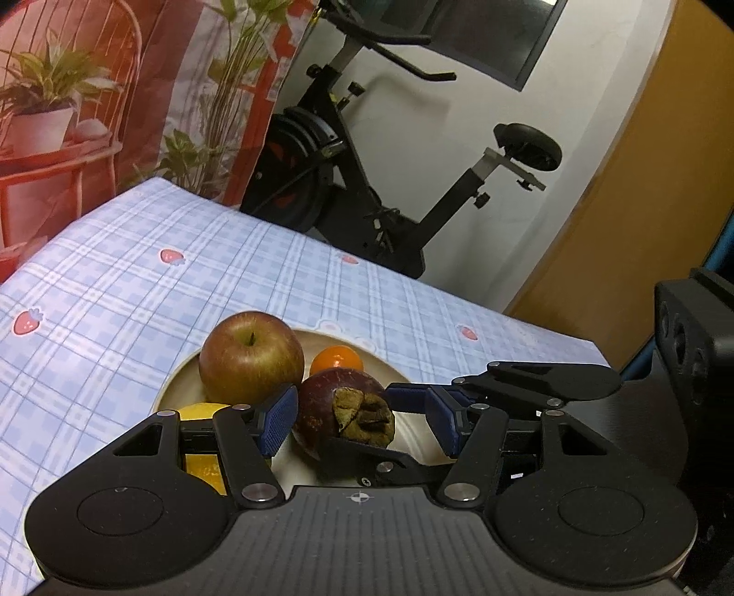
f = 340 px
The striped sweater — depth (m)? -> No striped sweater in view.
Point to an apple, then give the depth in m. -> [252, 357], 0.165 meters
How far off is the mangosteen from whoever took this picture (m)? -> 0.165 meters.
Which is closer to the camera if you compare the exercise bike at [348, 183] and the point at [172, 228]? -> The point at [172, 228].
